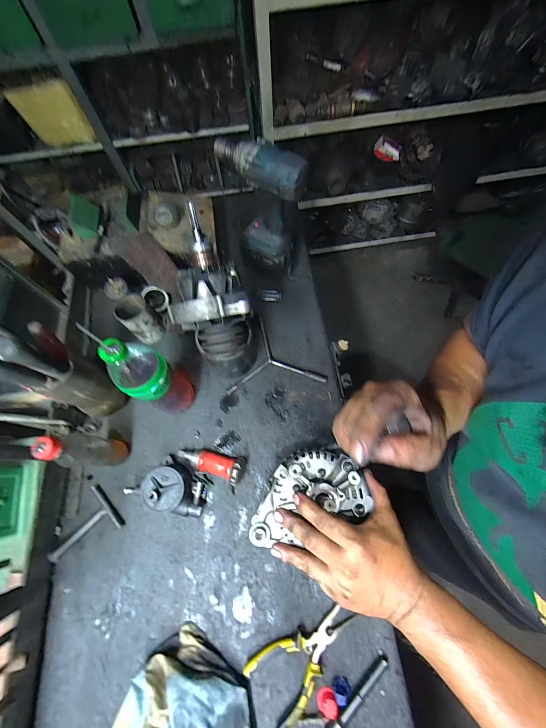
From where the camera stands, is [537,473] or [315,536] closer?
[537,473]

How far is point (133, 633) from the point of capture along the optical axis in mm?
467

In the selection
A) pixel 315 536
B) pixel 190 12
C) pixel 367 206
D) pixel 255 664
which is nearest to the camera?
pixel 315 536

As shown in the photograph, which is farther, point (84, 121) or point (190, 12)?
point (84, 121)

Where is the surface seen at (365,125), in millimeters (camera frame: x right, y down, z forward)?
(364, -935, 1075)

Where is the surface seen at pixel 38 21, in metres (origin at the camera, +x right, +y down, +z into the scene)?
(-0.723, -1.057, 0.847)

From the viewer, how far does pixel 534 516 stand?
0.24 m

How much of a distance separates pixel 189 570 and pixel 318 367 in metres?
0.46

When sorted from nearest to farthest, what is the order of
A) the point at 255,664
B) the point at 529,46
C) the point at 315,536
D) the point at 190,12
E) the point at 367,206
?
the point at 315,536 → the point at 255,664 → the point at 190,12 → the point at 529,46 → the point at 367,206

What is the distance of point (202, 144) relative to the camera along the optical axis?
1273 millimetres

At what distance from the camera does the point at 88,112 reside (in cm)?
108.5

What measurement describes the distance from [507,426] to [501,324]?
94 millimetres

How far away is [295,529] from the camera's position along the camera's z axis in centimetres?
33.3

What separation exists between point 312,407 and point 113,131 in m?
1.42

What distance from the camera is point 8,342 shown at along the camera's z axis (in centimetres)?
34.9

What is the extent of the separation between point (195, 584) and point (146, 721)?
0.16 meters

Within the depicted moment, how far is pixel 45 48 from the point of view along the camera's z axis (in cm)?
90.0

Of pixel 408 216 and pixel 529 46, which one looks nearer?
pixel 529 46

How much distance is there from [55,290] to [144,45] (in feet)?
3.24

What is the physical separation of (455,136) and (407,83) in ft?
1.22

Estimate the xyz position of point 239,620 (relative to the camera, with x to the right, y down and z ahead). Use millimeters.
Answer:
(-56, 437, 467)

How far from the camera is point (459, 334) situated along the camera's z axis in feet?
1.29

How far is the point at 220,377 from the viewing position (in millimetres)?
615
